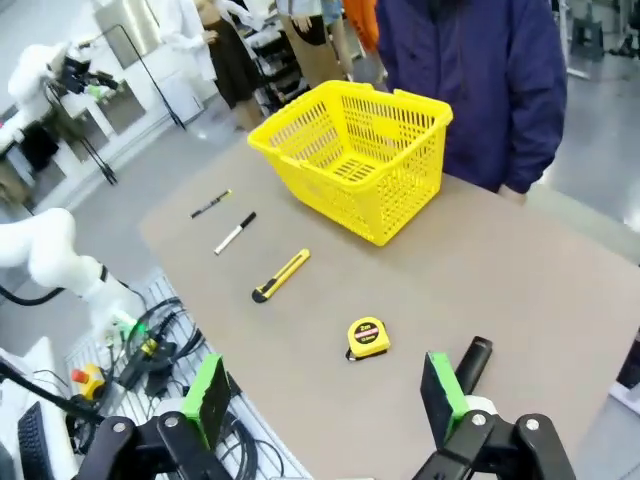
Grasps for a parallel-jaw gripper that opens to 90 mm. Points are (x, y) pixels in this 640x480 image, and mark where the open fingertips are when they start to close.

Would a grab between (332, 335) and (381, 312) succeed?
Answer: No

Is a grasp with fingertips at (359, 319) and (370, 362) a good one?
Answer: Yes

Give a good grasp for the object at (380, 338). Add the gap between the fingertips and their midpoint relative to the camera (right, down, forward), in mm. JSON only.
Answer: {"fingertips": [[339, 352], [390, 327]], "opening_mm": 90, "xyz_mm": [72, 145, 561]}

